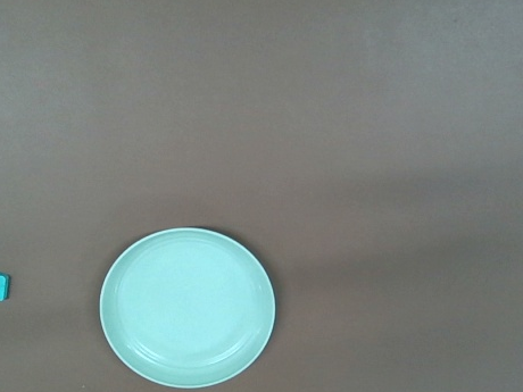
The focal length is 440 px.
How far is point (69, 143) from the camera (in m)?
0.463
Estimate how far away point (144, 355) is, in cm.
53.1
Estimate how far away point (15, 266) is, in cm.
50.2
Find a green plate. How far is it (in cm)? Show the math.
Location: (188, 308)
Edges: (99, 307), (275, 307)
Apparent size = 275 - 99 = 176 px
Actual size ≈ 19.9 cm
Depth = focal length * actual size / apparent size = 440 * 19.9 / 176 = 49.8 cm
